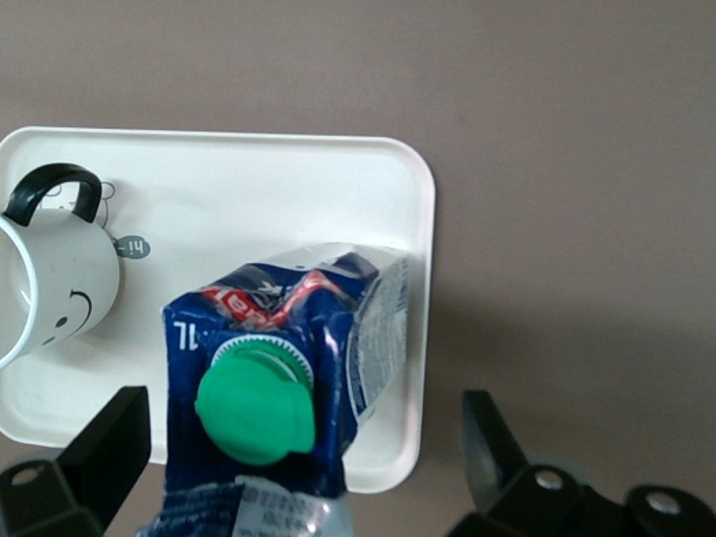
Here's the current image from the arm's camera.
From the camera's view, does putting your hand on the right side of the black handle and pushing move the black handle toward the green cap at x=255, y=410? no
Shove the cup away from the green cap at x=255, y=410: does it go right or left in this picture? left
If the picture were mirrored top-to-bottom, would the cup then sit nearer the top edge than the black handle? yes
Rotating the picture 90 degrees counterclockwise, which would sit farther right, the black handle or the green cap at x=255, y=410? the green cap
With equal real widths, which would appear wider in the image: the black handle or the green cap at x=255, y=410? the green cap
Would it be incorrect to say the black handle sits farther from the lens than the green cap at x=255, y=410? no
